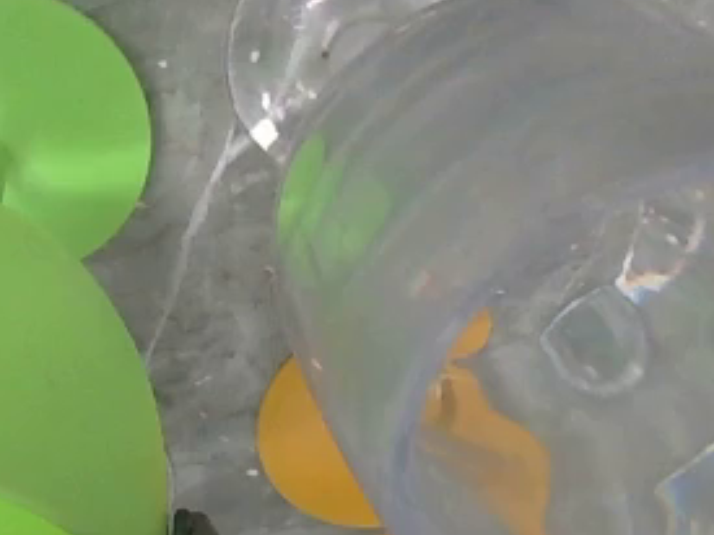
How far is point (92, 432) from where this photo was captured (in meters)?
0.113

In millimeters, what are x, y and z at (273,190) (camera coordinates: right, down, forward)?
(-22, -20, 274)

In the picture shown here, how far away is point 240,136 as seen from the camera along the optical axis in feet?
0.875

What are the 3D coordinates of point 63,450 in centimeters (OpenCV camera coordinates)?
(-3.2, 2.0, 10.6)

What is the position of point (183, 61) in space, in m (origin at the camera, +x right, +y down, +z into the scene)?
(-0.044, -0.051, 0.256)

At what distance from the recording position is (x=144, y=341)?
28.4 centimetres

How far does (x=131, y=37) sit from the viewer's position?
252 mm

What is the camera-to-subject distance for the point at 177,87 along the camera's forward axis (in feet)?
0.849

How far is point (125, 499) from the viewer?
0.113 m

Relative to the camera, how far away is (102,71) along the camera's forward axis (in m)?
0.247

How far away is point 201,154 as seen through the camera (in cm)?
26.6

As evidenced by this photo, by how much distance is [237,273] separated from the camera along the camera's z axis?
0.282m
